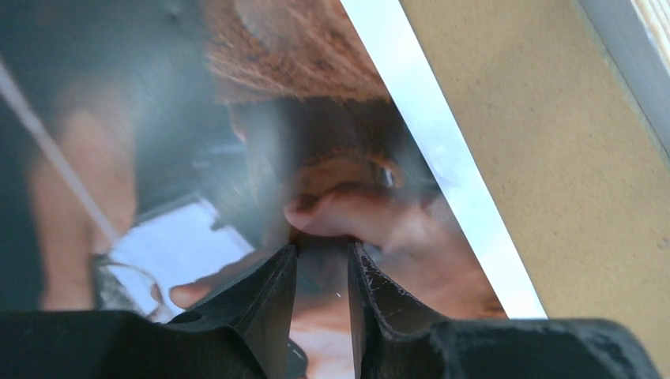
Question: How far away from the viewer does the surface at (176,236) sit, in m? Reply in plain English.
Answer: The surface at (176,236) sits 0.148 m from the camera.

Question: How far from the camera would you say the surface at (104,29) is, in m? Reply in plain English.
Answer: The z-distance from the camera to the surface at (104,29) is 0.115 m.

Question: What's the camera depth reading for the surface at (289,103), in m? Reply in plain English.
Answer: Along the camera's viewing axis, the surface at (289,103) is 0.124 m out.

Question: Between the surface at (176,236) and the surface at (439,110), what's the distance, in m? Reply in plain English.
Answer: From the surface at (176,236) to the surface at (439,110) it is 0.122 m.

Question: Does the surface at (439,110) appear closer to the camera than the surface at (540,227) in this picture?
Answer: Yes

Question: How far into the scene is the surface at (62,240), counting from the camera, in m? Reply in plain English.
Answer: The estimated depth of the surface at (62,240) from the camera is 0.150 m.

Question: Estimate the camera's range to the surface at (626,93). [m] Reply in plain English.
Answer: The surface at (626,93) is at a depth of 0.124 m.

